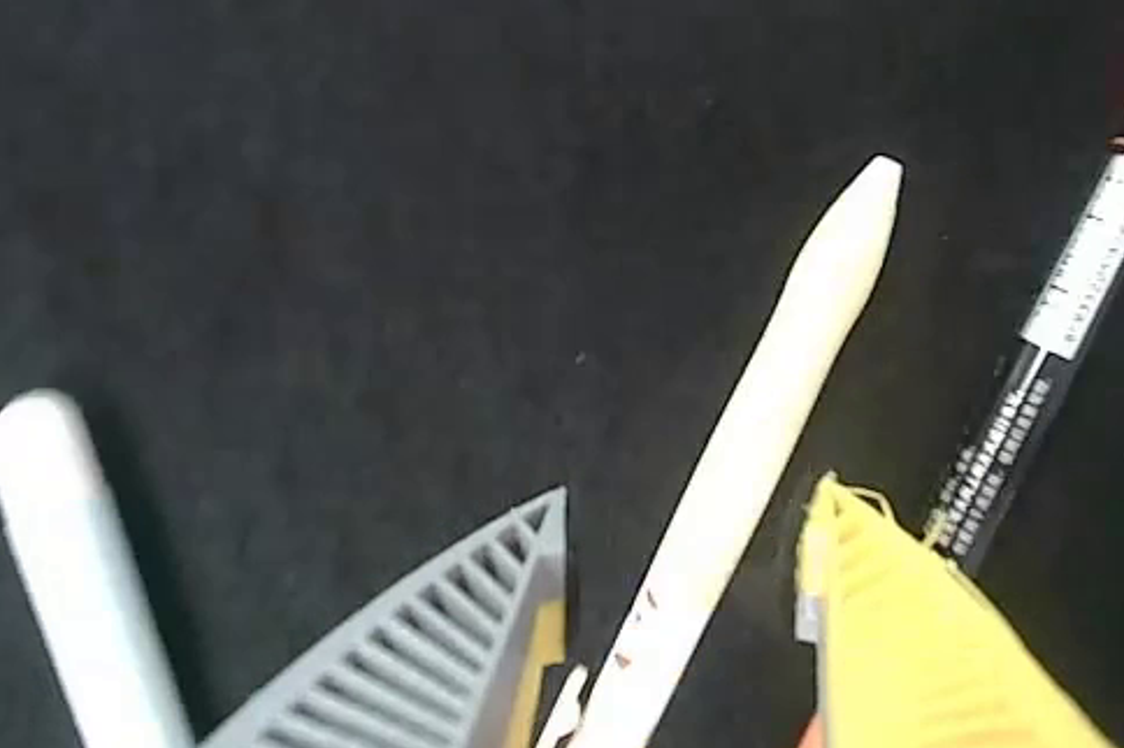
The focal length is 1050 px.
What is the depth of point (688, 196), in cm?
14.7
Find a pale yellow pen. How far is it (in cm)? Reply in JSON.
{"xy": [776, 386], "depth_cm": 14.5}
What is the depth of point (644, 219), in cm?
14.8
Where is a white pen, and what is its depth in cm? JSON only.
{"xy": [68, 581], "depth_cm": 14.9}
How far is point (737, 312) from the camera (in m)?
0.150
